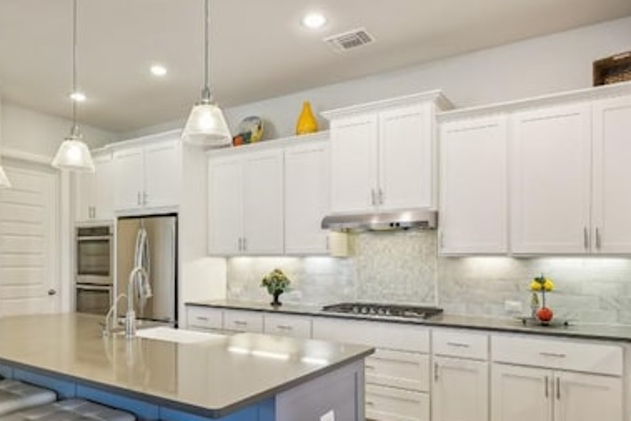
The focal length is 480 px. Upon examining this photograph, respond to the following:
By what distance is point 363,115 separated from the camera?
399 cm

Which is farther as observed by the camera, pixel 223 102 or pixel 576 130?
pixel 223 102

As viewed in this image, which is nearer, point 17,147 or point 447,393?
point 447,393

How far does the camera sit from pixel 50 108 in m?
5.07

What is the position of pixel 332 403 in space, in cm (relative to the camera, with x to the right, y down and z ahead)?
(7, 83, 196)

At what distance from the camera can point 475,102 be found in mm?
3965

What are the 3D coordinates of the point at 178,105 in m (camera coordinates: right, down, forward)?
(-1.46, -1.09, 5.10)

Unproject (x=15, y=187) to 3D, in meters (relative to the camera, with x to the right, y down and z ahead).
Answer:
(-3.19, -0.24, 4.88)

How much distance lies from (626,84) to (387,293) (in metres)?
2.16

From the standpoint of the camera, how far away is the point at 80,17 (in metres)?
3.29

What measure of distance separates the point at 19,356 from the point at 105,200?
3.58m

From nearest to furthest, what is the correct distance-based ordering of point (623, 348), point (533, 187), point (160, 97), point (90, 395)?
point (90, 395), point (623, 348), point (533, 187), point (160, 97)

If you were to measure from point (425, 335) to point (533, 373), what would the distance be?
2.28 ft

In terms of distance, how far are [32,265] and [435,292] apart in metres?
4.19

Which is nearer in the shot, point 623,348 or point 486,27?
point 623,348

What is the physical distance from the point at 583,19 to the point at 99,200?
469cm

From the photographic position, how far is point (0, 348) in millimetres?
2010

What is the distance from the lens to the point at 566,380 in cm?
292

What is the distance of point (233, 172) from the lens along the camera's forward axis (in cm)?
475

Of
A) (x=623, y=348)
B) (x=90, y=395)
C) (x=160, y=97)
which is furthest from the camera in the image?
(x=160, y=97)

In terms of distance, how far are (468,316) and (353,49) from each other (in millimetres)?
2224

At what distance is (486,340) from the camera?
3168 mm

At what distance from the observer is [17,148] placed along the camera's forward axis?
4.87 metres
